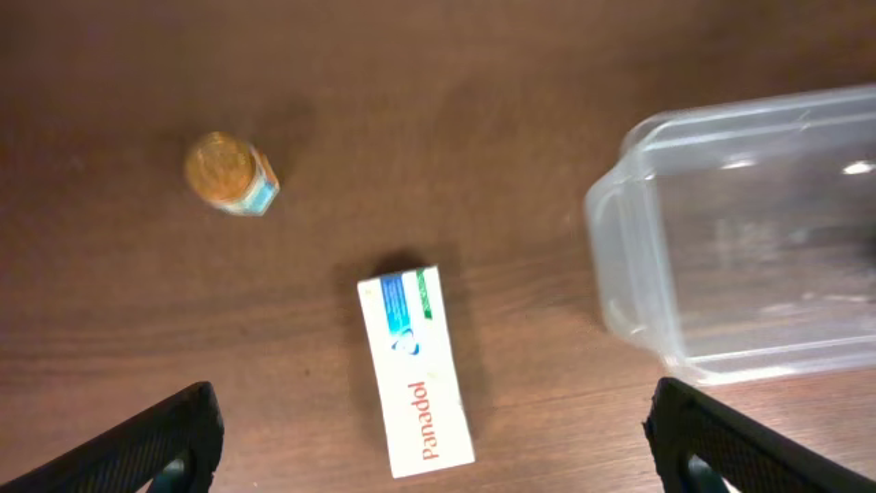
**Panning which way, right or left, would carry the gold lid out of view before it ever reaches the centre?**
Right.

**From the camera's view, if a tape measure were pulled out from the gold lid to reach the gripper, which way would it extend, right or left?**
Right.

